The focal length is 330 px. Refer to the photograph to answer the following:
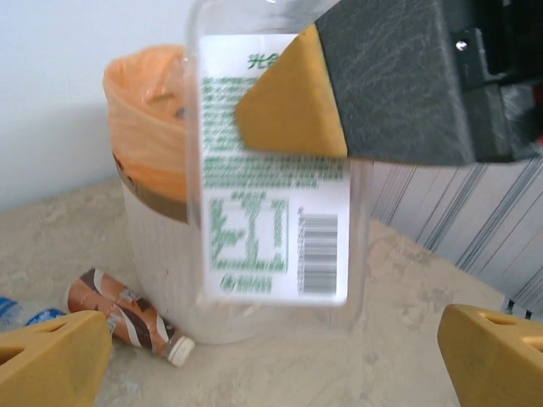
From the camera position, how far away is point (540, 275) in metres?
0.62

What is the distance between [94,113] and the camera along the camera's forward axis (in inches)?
23.96

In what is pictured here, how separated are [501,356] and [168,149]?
23.7 cm

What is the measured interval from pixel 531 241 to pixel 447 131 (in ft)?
2.28

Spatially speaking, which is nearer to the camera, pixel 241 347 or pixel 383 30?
pixel 383 30

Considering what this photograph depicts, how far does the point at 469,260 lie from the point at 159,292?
635mm

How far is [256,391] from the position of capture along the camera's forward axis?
390 millimetres

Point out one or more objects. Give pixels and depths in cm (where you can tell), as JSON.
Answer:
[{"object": "clear bottle", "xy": [272, 230]}, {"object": "brown-labelled bottle", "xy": [127, 316], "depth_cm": 38.3}]

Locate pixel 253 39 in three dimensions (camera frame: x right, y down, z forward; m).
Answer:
(-0.005, -0.056, 0.113)

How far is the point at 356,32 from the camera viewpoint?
0.09 meters

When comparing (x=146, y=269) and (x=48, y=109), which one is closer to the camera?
(x=146, y=269)

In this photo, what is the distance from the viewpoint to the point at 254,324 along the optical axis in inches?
16.80

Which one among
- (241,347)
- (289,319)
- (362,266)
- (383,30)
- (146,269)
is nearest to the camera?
(383,30)

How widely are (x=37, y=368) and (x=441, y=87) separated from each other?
11.5 cm

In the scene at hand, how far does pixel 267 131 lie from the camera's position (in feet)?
0.35

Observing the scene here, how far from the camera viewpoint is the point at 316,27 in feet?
0.30

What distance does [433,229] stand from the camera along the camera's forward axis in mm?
726

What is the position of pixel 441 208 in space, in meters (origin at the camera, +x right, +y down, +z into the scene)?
(0.370, 0.014, 0.701)
